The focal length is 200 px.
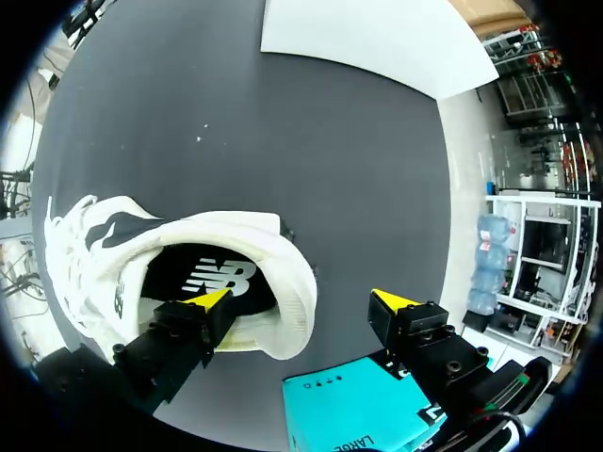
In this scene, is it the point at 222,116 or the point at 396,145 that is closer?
the point at 222,116

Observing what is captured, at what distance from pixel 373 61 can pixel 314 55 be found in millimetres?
76

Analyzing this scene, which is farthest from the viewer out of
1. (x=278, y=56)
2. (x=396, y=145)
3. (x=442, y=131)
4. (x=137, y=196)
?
(x=442, y=131)

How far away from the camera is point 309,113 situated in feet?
0.617

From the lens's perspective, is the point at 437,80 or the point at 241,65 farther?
the point at 437,80

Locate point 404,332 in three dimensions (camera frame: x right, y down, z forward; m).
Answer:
(0.041, 0.045, 0.064)

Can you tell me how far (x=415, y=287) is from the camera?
0.827 feet

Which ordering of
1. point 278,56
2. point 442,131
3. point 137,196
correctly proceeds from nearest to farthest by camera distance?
point 137,196 < point 278,56 < point 442,131

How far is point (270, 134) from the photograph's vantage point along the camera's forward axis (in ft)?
0.588

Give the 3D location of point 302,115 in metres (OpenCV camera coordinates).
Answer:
(0.000, -0.111, 0.186)

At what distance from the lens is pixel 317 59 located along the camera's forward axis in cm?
18.5

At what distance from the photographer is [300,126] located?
0.613ft

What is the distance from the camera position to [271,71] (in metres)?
0.172

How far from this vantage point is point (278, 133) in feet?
0.594

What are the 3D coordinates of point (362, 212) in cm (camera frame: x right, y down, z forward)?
(6.5, -1.1, 21.3)

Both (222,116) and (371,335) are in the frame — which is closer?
(222,116)

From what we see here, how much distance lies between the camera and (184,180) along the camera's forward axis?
159 mm

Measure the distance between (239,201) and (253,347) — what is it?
12.5 cm

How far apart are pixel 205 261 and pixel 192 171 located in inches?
3.31

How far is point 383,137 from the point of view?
217 mm

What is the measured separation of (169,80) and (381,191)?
10.95 inches

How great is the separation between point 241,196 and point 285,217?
45 mm

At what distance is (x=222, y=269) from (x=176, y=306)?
7.0cm
